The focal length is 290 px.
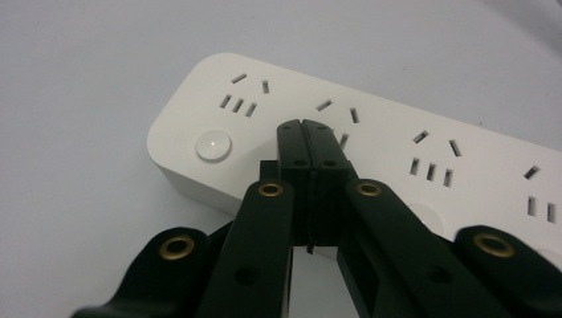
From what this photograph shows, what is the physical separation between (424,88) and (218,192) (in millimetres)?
135

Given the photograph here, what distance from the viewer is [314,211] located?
0.09 m

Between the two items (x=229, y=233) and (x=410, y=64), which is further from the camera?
(x=410, y=64)

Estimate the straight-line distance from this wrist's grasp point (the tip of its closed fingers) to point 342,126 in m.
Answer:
0.03

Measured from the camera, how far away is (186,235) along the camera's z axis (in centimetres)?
6.4

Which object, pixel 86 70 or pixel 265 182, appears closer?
pixel 265 182

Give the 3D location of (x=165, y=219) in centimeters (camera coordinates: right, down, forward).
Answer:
(-5.7, 2.9, 14.0)

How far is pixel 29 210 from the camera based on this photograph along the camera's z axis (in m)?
0.14

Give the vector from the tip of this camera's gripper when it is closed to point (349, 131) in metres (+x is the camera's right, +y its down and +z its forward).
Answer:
(0.019, -0.014, 0.011)

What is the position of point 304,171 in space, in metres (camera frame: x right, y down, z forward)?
(0.007, 0.004, 0.082)

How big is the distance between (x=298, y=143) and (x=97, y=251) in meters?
0.11

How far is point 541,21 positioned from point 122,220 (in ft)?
0.93

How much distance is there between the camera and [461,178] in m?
0.11

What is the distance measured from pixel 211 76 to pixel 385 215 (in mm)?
107

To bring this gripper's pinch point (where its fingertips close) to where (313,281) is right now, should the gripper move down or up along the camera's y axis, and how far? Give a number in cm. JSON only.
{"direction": "down", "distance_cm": 5.1}

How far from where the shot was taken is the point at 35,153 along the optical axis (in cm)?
16.1

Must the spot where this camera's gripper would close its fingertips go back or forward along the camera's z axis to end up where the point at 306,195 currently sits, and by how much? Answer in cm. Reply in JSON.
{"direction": "back", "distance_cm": 2.7}

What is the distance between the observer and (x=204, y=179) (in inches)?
4.53

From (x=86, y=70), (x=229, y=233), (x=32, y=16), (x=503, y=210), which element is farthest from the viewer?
(x=32, y=16)

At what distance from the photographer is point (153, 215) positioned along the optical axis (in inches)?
5.55

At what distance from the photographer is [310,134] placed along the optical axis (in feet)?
0.33

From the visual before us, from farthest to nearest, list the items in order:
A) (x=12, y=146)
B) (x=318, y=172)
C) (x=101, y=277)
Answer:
(x=12, y=146) > (x=101, y=277) > (x=318, y=172)

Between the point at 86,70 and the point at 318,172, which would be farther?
the point at 86,70

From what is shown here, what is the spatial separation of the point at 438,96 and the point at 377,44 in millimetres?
52

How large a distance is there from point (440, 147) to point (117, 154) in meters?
0.16

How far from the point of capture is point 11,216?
5.66 inches

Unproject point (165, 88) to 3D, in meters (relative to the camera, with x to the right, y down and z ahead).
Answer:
(-0.072, -0.044, 0.178)
